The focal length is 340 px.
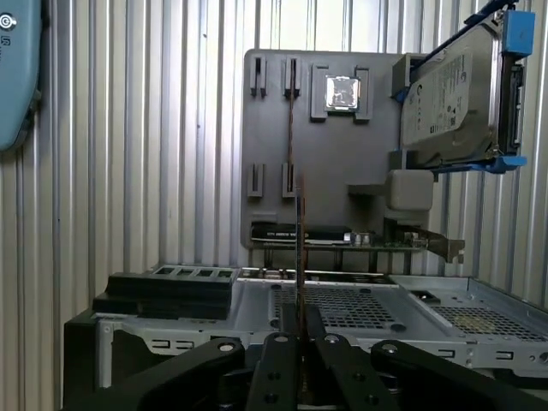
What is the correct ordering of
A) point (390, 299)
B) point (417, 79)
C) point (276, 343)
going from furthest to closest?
point (417, 79) → point (390, 299) → point (276, 343)

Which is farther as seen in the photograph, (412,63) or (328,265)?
(328,265)

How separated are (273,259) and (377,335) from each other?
174 millimetres

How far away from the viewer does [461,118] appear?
0.254 meters

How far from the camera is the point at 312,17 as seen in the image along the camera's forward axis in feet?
1.191

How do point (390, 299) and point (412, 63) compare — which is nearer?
point (390, 299)

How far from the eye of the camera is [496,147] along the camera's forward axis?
0.223 metres

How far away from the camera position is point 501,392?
0.267 feet

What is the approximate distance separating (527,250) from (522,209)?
0.156ft

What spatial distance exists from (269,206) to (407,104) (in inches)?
6.97

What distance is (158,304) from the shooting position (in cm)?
22.8

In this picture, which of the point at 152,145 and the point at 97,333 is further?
the point at 152,145

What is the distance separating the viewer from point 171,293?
0.771 ft

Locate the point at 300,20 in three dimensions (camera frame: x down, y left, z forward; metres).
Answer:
(-0.205, -0.028, 0.363)

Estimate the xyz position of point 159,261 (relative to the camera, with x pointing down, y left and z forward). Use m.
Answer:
(0.058, 0.127, 0.373)

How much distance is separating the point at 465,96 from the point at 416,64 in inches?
3.81

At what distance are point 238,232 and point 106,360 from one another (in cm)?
18.8

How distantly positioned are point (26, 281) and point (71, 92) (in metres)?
0.215

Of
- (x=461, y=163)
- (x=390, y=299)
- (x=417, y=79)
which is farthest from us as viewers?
(x=417, y=79)

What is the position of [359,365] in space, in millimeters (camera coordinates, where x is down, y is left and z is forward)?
(44, -24, 95)

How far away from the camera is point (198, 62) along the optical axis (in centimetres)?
36.3

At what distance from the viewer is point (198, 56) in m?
0.363

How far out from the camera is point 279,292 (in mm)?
294
